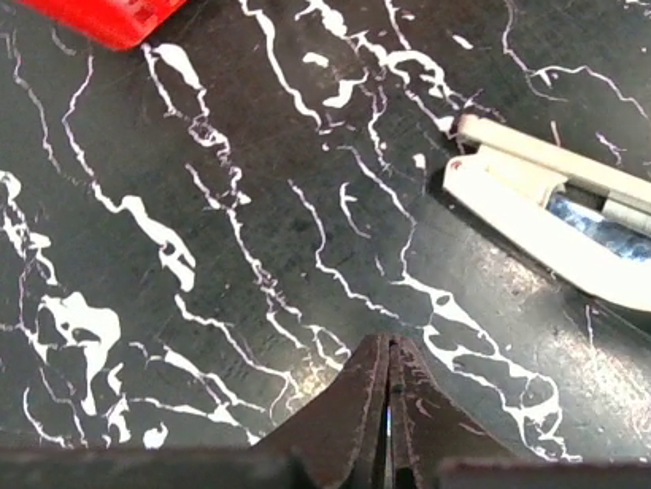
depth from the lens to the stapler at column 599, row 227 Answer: 27.0 centimeters.
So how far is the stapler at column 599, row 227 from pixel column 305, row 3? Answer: 17.2 centimeters.
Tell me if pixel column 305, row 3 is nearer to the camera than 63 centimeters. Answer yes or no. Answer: Yes.
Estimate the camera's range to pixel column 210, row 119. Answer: 30.0 centimeters.
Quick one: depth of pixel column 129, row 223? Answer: 30.2 centimeters.
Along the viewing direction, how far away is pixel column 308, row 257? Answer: 29.2 centimeters.
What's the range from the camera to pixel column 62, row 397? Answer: 30.1 centimeters.
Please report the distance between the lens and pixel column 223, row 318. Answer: 29.5 centimeters.
